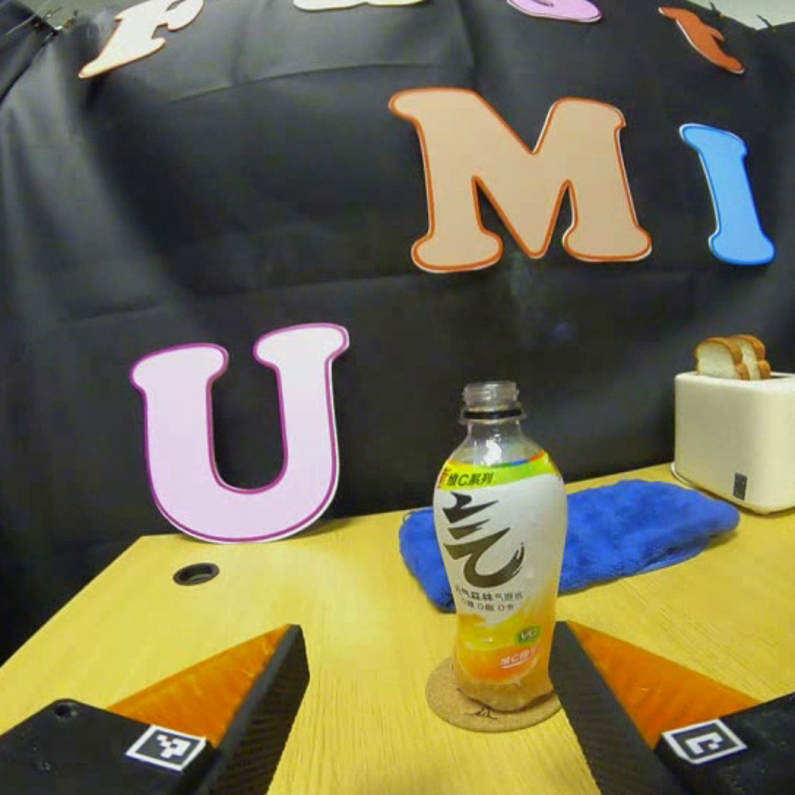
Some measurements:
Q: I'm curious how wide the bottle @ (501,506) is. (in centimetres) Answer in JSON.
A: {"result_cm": 5.1}
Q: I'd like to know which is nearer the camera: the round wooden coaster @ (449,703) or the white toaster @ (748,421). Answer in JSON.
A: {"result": "round wooden coaster"}
